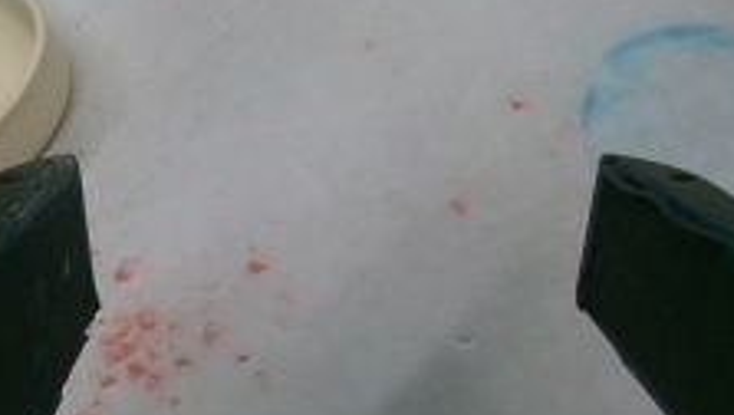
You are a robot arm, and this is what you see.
Depth-wise, how much farther is the surface at (442, 70) than the surface at (47, 331)? I need it in inches.
Answer:
3.4 inches
Report the point-to-point distance between the surface at (442, 70) and the surface at (47, 331). I need it in inches.
Answer:
4.6 inches
Check whether the distance from the camera to the surface at (179, 100) is below 5.3 inches. True or false?
Answer:
false
When you look at this photo, can you tell me which of the two, the surface at (353, 360) or the surface at (136, 255), is positioned farther away from the camera that took it?
Answer:
the surface at (136, 255)
What is the Euclidean distance between the surface at (136, 255) and the surface at (712, 133)? I need it in inches.
Answer:
5.0 inches
Let me know the depth of the surface at (567, 60). I need it in inches.
Answer:
6.7 inches
